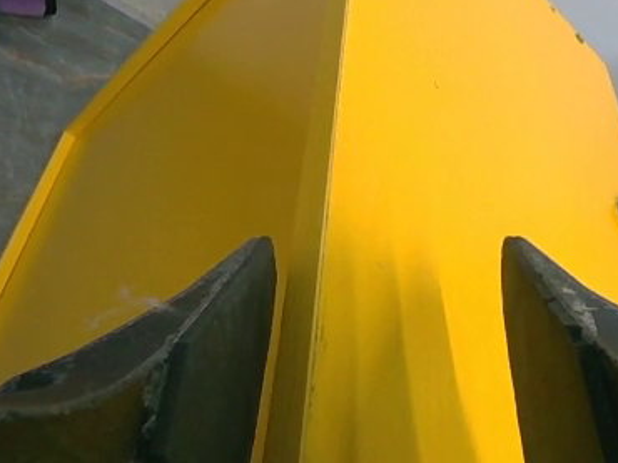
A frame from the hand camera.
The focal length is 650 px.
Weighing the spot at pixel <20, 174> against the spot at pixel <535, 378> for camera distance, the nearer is the spot at pixel <535, 378>.
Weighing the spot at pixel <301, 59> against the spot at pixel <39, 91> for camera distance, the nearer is the spot at pixel <301, 59>.
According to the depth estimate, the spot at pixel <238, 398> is 12.0 cm from the camera.
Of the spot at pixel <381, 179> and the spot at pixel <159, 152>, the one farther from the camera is the spot at pixel <159, 152>.
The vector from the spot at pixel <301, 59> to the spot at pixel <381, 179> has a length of 6.8 cm.
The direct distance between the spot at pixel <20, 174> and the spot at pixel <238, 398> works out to 43.5 cm.
